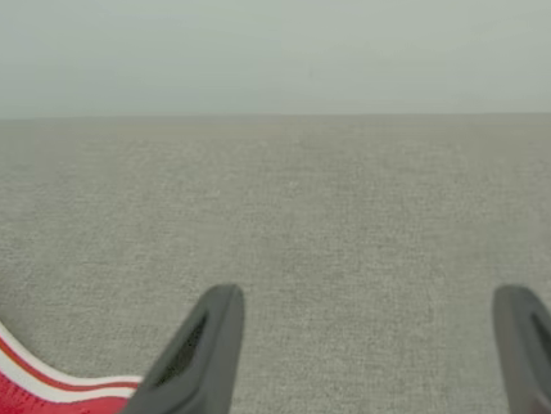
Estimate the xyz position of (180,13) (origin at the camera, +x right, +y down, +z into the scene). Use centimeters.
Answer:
(-8.9, -18.6, 64.4)

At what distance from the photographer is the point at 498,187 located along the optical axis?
372mm

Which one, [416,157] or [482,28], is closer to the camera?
[416,157]

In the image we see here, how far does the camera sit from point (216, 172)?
0.420 meters

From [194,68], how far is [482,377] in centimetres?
49.7

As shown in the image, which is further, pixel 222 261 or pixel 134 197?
pixel 134 197

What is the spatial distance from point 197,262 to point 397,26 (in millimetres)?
374

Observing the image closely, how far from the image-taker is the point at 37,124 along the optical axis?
533 millimetres

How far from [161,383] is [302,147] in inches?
14.40

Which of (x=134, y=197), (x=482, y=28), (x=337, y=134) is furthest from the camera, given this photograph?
(x=482, y=28)

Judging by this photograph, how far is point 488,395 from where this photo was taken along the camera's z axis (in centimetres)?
24.7

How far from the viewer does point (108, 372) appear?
0.285m

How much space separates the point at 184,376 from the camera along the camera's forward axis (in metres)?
0.087

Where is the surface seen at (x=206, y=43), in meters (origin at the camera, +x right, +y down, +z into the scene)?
(-0.066, -0.161, 0.655)

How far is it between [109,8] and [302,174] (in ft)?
1.137

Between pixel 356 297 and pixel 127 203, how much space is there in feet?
0.544

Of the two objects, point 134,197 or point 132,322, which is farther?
point 134,197

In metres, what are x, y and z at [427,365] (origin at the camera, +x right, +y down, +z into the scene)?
(0.066, 0.069, 0.263)

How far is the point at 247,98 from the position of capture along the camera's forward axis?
67.8 centimetres

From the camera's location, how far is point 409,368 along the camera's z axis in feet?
0.863

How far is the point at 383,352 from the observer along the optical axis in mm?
272

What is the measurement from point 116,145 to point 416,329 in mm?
278

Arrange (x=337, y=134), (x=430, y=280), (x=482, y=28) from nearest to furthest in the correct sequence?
(x=430, y=280)
(x=337, y=134)
(x=482, y=28)
